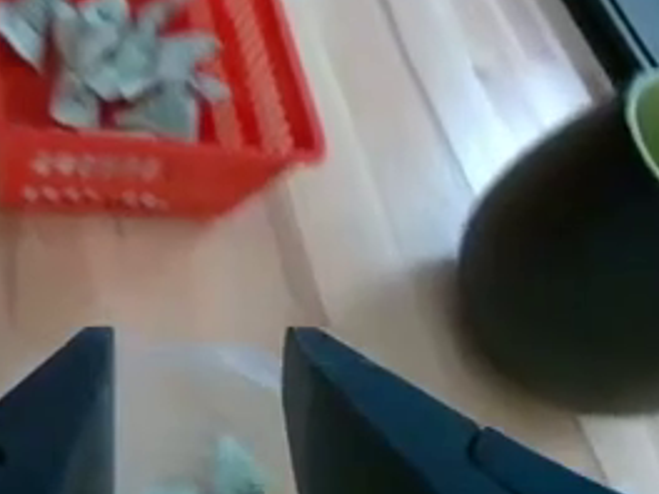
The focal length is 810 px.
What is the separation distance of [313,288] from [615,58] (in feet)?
0.894

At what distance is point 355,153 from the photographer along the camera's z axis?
0.369 meters

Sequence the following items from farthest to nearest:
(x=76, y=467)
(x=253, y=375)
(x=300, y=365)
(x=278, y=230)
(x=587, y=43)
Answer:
1. (x=587, y=43)
2. (x=278, y=230)
3. (x=253, y=375)
4. (x=300, y=365)
5. (x=76, y=467)

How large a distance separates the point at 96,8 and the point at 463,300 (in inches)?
7.19

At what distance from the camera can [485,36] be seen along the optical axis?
469mm

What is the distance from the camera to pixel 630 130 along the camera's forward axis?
27.0cm

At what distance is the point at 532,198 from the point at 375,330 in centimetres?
7.3

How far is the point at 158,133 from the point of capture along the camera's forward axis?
11.75 inches

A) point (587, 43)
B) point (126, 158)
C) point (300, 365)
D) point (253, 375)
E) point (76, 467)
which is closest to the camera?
point (76, 467)

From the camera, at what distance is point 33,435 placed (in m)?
0.070

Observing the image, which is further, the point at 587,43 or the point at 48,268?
the point at 587,43

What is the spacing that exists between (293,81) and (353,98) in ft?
0.337

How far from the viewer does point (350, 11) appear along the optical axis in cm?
42.8

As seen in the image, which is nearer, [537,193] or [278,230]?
[537,193]

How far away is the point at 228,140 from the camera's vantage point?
0.316 metres

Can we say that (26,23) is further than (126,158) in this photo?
Yes

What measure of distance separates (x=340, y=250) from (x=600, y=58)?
0.250 metres

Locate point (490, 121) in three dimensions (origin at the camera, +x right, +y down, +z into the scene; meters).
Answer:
(0.076, -0.062, 0.428)

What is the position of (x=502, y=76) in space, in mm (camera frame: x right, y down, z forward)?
(87, -89, 454)

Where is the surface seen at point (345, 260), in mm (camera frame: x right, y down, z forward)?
(5, 5, 332)

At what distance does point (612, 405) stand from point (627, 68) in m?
0.245

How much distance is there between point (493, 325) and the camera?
0.315m

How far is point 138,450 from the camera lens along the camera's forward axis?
0.247m
